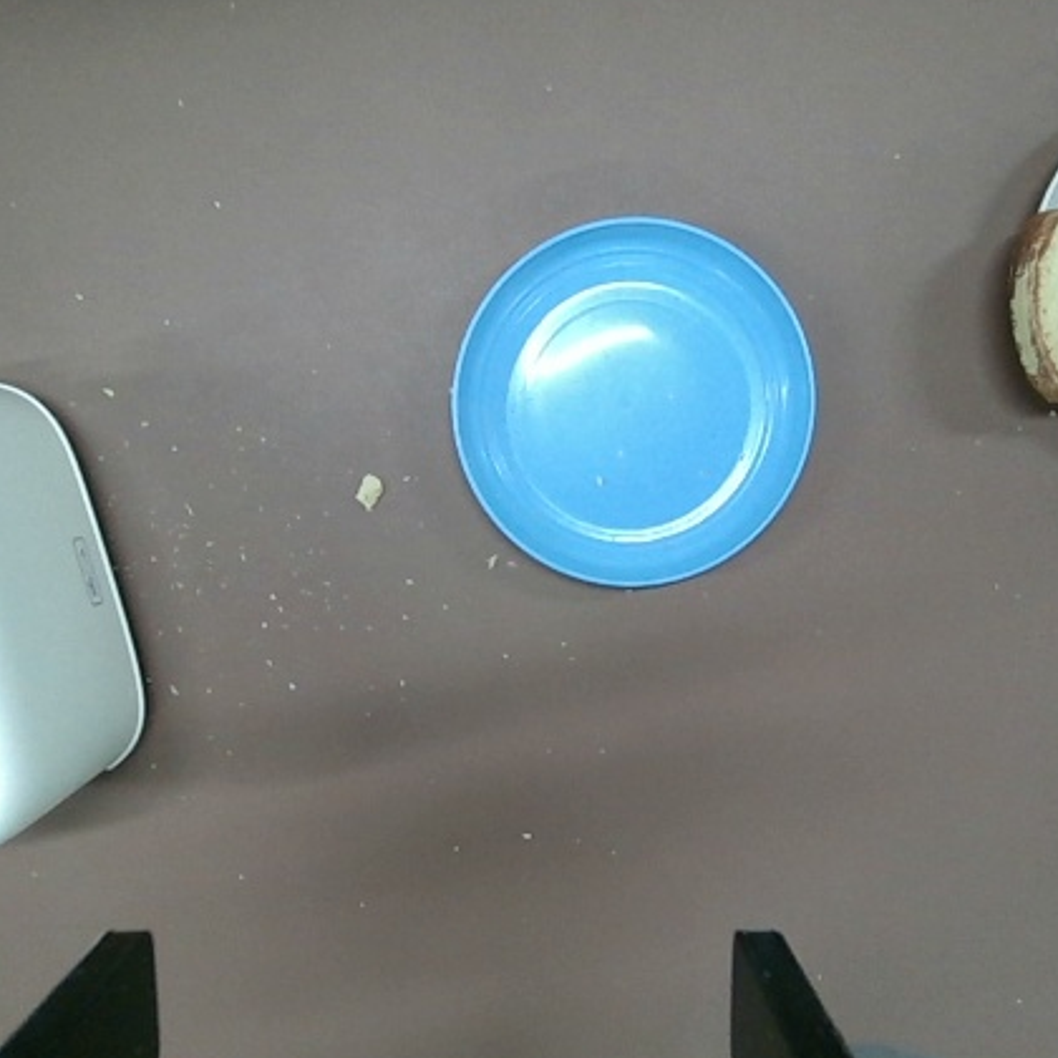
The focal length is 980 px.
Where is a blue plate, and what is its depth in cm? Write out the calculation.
Position in the image: (633, 396)
Opposite edges: (634, 217), (634, 585)
Apparent span = 585 - 217 = 368 px
Real span ≈ 20.0 cm
Distance from the camera = focal length · real span / apparent span = 980 · 20.0 / 368 = 53.3 cm
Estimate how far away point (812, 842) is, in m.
0.59
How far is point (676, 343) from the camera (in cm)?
53.9
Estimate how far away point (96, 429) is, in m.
0.55
